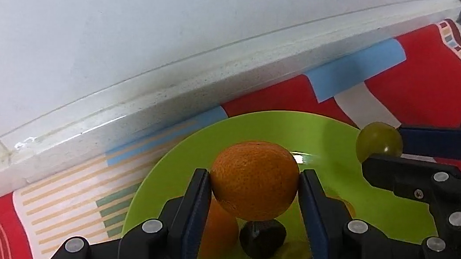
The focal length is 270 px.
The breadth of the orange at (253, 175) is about 4 cm.
